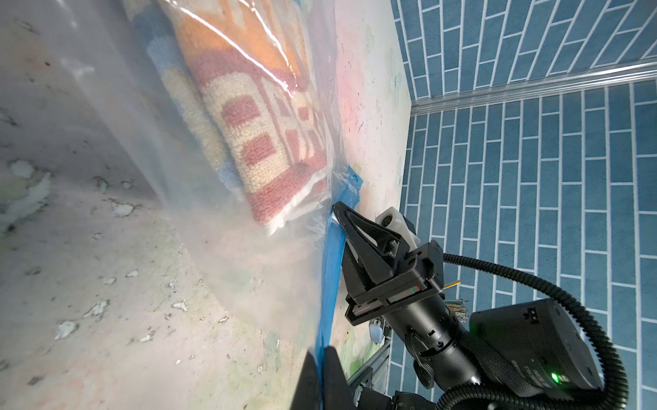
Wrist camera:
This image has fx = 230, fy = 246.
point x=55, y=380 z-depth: 99 mm.
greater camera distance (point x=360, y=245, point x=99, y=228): Point x=360, y=245.
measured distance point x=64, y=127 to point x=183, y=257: 78 mm.
